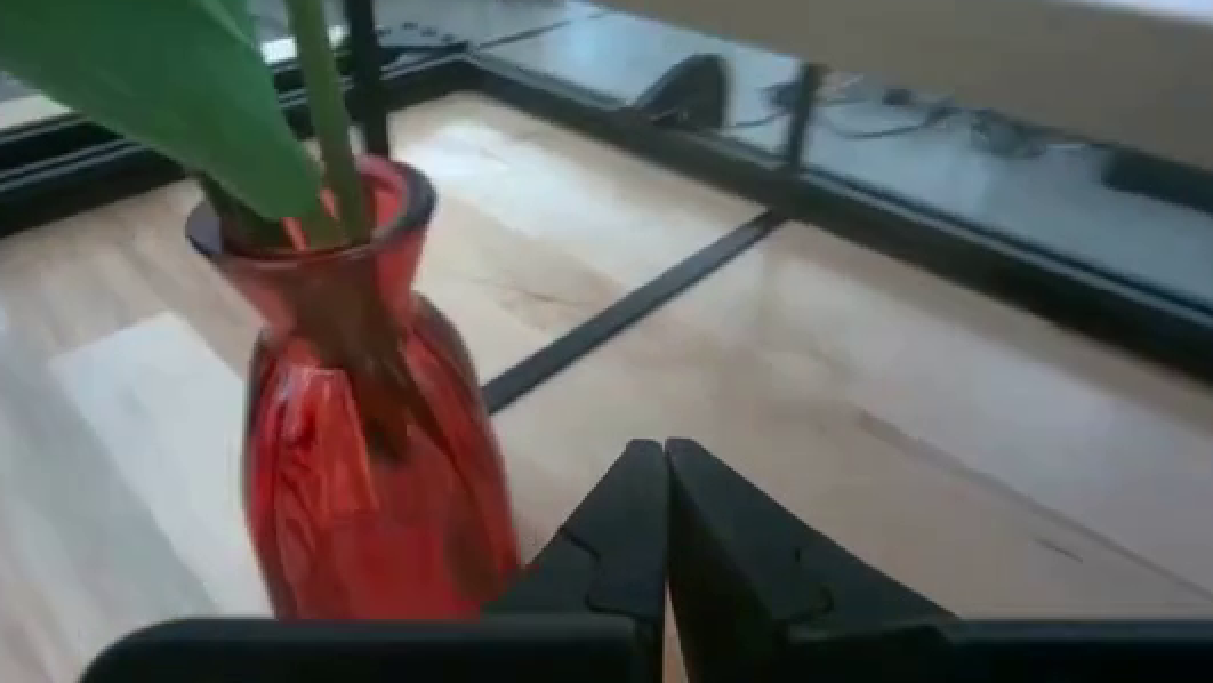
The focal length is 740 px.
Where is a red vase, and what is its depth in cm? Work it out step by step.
Location: (373, 462)
Opposite edges: (248, 422), (474, 375)
Span in pixels = √((474 − 248)² + (422 − 375)²) = 231 px
Physical span ≈ 4.1 cm
Depth = focal length × physical span ÷ span in pixels = 740 × 4.1 ÷ 231 = 13.1 cm
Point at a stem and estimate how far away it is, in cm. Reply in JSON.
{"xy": [352, 206], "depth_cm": 10.7}
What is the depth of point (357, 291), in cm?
11.5
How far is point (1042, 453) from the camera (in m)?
0.224
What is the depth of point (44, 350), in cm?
25.8
